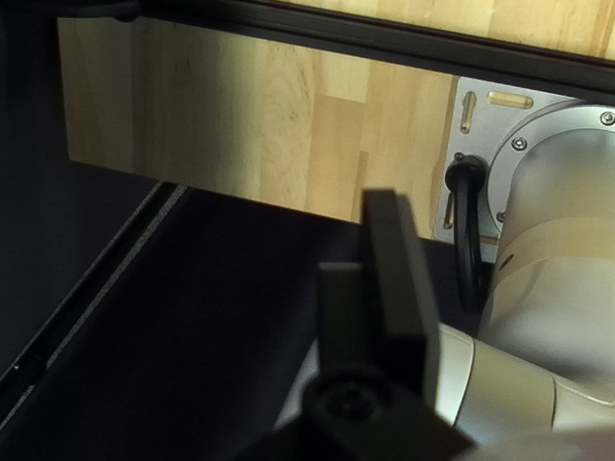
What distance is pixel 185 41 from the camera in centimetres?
62.4

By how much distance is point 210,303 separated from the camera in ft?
3.286

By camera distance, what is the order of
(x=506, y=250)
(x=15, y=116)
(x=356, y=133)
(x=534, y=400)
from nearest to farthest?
(x=534, y=400), (x=506, y=250), (x=356, y=133), (x=15, y=116)

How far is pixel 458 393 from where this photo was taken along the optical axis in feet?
1.129

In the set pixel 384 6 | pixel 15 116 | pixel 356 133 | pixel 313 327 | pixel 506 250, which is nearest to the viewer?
pixel 506 250

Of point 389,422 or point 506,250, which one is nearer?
point 389,422

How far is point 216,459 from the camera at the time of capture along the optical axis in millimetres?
845

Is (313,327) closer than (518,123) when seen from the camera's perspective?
No

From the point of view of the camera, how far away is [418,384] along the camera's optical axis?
4.36 inches

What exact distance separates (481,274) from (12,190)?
0.414 meters

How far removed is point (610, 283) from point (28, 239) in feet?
1.884

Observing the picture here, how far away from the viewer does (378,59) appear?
0.585 m

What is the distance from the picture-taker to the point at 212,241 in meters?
1.079

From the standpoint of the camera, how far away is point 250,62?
618mm

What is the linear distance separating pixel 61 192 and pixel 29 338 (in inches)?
5.81

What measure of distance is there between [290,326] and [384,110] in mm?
415

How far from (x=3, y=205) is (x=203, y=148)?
0.721ft

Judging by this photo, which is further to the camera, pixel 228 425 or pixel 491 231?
pixel 228 425

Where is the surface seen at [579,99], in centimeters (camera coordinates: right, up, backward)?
(16.4, 8.0, -56.0)

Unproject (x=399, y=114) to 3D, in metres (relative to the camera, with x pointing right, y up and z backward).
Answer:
(0.061, 0.077, -0.609)

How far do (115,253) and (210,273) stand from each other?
10.9 centimetres

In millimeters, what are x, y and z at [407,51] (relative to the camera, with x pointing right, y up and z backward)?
(62, 112, -572)

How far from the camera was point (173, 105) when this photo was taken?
65.5 cm
